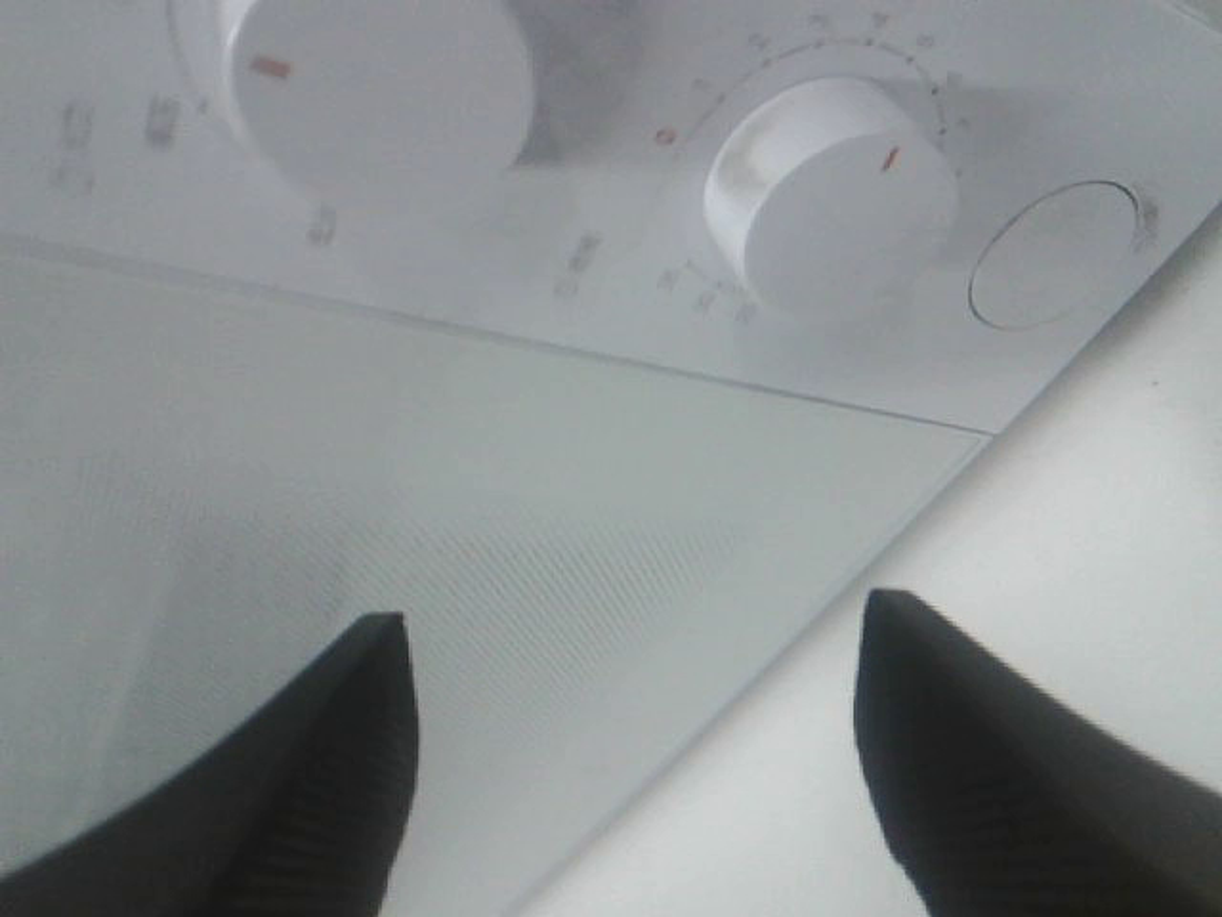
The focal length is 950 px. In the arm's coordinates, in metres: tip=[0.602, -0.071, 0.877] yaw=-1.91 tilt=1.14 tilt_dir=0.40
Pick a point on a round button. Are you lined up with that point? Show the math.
Round button: pixel (1060, 251)
Where the gripper would land if lowered straight down: (1170, 718)
Gap right in the picture ≈ 0.019 m (measured in the arm's xy plane; from this camera angle, the point appears left of the landing spot)
Gap up in the picture ≈ 0.083 m
Picture right, in the arm's axes = (cos(yaw), sin(yaw)) = (cos(-1.91), sin(-1.91)) = (-0.333, -0.943)
Picture up, in the arm's axes = (-sin(yaw), cos(yaw)) = (0.943, -0.333)
Move = gap right × picture right + gap up × picture up = 0.019 × (-0.333, -0.943) + 0.083 × (0.943, -0.333) = (0.072, -0.046) m
Target = tip + move = (0.602, -0.071) + (0.072, -0.046) = (0.674, -0.117) m
Length of the move = √(0.072² + (-0.046)²) = 0.085 m
Lined up (within 0.02 m)? 0.085 ≥ 0.02, so no
